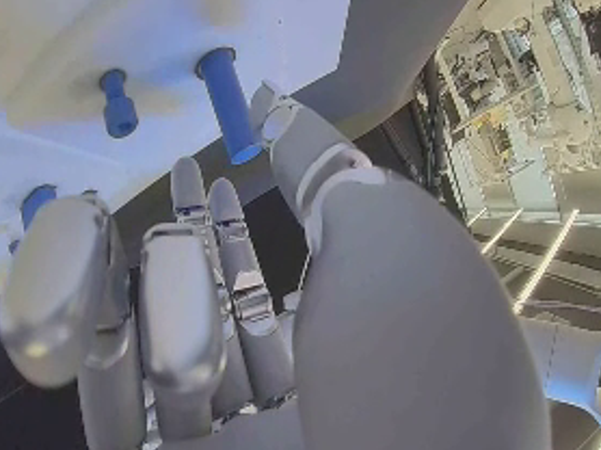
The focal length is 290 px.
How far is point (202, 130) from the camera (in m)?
0.21
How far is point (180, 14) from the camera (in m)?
0.10
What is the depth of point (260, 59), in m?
0.17
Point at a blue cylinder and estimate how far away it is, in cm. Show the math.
Pixel: (215, 70)
Edge pixels: (212, 50), (243, 162)
Size in the image = √((243 - 212)² + (162 - 50)²) = 116 px
True size ≈ 4.9 cm
Distance = focal length × true size / size in the image = 290 × 4.9 / 116 = 12.2 cm
